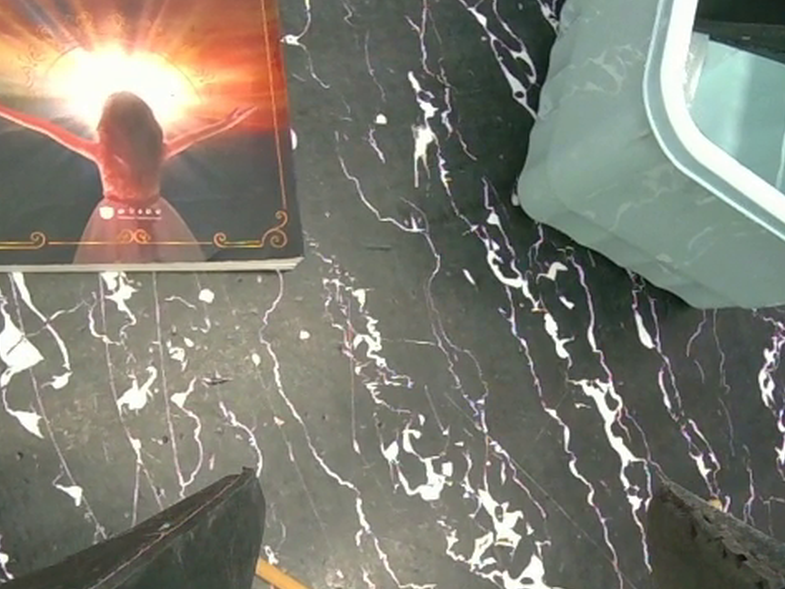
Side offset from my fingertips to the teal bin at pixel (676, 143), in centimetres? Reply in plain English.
Relative to the jaws, the side-to-side position of the teal bin at pixel (676, 143) is 8.9 centimetres right.

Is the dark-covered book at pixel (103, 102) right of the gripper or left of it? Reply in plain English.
For alignment with the dark-covered book at pixel (103, 102), the direction of travel is left.

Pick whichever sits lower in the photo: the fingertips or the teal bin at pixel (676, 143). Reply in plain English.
In the photo, the fingertips appear lower than the teal bin at pixel (676, 143).

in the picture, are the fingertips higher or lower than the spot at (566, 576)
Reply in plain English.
In the picture, the fingertips appear higher than the spot at (566, 576).

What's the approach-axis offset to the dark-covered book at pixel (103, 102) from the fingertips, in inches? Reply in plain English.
The forward distance from the fingertips along the gripper's axis to the dark-covered book at pixel (103, 102) is 8.3 inches.

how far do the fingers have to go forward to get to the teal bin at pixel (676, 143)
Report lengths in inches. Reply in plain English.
The along-axis distance from the fingertips to the teal bin at pixel (676, 143) works out to 7.2 inches.

